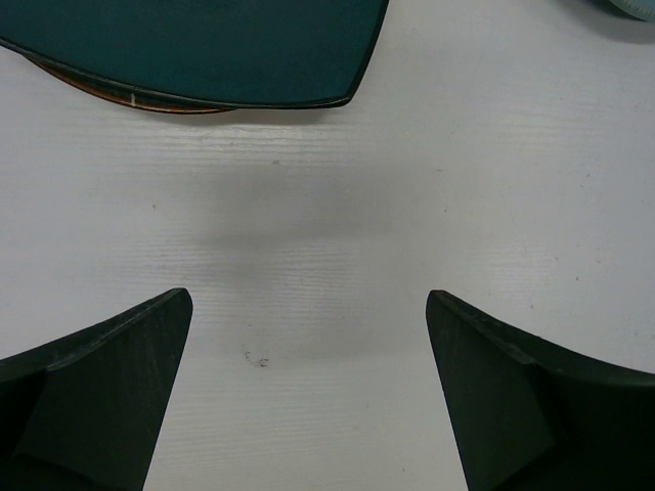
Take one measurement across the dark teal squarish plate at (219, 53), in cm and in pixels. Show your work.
Actual size ≈ 14.9 cm
Edge pixels: (22, 54), (370, 54)
Size in the image = 370 - 22 = 348 px
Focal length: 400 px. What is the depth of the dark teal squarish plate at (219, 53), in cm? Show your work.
Depth = focal length * actual size / size in the image = 400 * 14.9 / 348 = 17.1 cm
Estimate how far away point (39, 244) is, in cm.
22.5
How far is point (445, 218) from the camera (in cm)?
25.9
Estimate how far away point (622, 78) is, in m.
0.26
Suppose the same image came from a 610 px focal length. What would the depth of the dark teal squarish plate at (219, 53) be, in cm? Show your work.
Depth = focal length * actual size / size in the image = 610 * 14.9 / 348 = 26.1 cm
